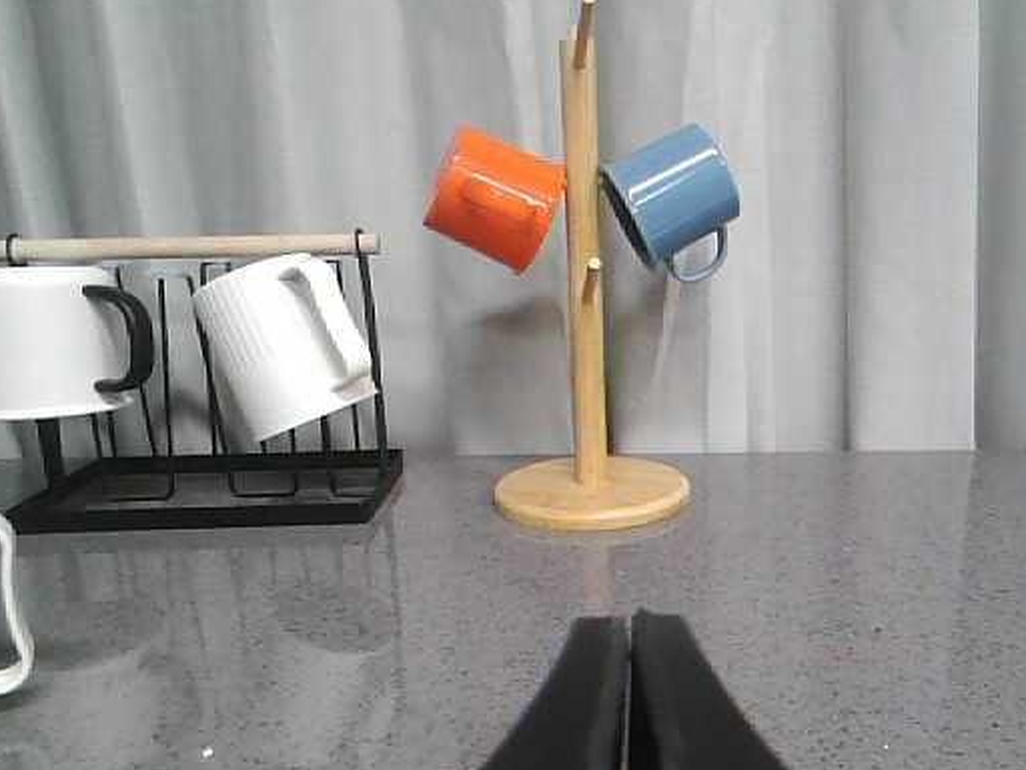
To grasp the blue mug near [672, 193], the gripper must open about 7.5 centimetres.
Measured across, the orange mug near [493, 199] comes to 7.4 centimetres.
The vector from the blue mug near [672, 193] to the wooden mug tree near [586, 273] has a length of 7.3 centimetres.
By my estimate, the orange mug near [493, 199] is 62.0 centimetres from the camera.
